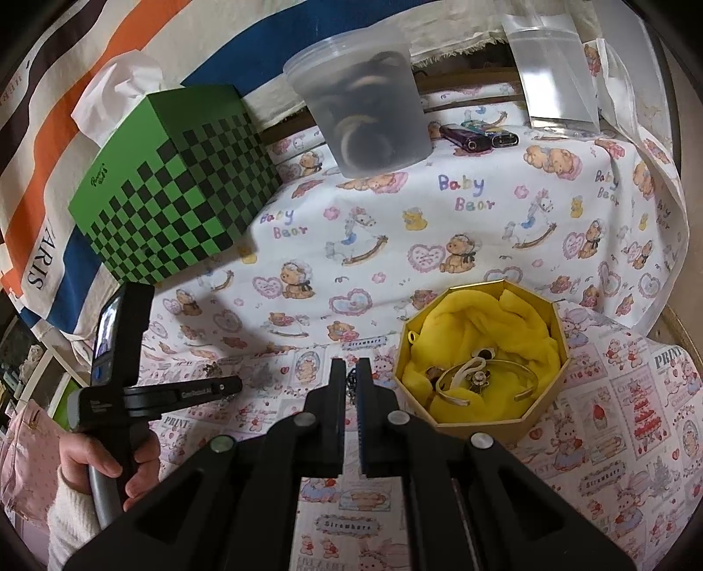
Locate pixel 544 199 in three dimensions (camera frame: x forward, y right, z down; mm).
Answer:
(140, 133, -66)

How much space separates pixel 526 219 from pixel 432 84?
6.95 inches

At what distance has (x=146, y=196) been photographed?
0.146 m

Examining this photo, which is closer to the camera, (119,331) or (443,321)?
(119,331)

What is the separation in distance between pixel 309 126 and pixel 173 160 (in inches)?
5.98

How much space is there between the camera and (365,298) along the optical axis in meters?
0.223

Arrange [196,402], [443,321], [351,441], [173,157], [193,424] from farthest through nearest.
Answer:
[193,424]
[443,321]
[351,441]
[196,402]
[173,157]

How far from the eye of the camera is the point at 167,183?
0.142 m

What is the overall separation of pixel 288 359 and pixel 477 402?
7.66 inches

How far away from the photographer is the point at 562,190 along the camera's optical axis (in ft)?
0.437

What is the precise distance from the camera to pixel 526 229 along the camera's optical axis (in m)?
0.156

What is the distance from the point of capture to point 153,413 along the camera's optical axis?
126 millimetres

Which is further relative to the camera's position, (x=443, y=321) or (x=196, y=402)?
(x=443, y=321)

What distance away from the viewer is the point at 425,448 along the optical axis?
0.211 ft

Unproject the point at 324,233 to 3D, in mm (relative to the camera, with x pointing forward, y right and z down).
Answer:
(189, -18, -45)

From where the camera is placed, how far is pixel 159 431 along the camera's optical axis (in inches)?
9.43

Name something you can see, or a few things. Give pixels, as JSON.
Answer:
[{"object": "bangle", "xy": [484, 375]}, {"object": "octagonal box", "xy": [483, 421]}]

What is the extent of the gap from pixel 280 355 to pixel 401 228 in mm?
188
